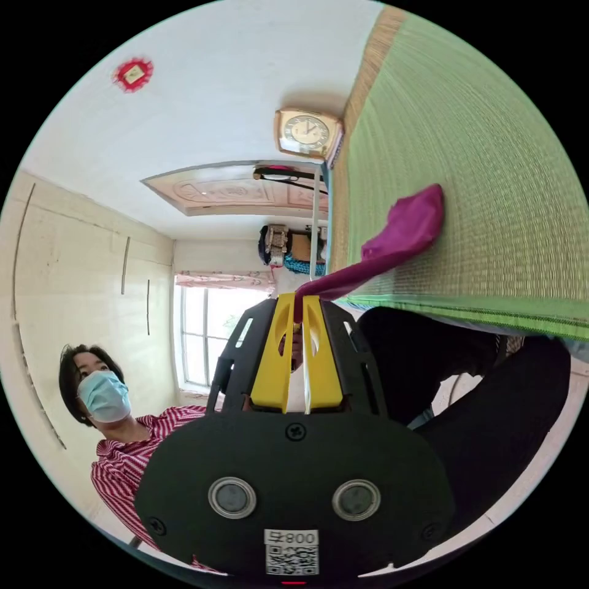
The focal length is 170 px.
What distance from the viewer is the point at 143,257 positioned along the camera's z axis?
2295mm

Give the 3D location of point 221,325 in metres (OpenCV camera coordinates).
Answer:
(-1.623, 0.585, 3.511)

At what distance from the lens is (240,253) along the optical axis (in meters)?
3.197

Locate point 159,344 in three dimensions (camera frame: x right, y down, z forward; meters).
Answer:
(-2.913, 0.979, 2.916)

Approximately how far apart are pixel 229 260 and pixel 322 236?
6.181ft

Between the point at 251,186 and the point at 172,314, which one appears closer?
the point at 251,186

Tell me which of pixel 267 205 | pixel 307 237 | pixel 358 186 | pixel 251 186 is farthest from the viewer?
pixel 307 237

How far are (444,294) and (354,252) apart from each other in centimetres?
45.9

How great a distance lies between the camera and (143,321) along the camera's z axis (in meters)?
2.448

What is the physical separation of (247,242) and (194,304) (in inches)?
72.48

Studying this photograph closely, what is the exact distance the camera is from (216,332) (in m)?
3.526

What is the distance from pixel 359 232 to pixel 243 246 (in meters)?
2.993

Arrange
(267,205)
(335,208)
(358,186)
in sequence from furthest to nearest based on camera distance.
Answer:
1. (267,205)
2. (335,208)
3. (358,186)

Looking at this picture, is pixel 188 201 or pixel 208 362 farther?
pixel 208 362

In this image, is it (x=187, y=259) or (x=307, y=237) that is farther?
(x=187, y=259)

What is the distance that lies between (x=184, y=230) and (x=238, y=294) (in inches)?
64.52

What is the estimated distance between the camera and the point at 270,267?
3.178 metres

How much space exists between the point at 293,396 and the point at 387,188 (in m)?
3.872

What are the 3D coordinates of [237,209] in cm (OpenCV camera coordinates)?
(-80.7, -121.7, 210.4)

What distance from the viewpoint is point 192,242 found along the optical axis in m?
3.145

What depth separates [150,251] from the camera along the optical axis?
2460 millimetres

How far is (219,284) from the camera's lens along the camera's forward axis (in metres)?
3.172

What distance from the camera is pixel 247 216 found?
7.233 feet
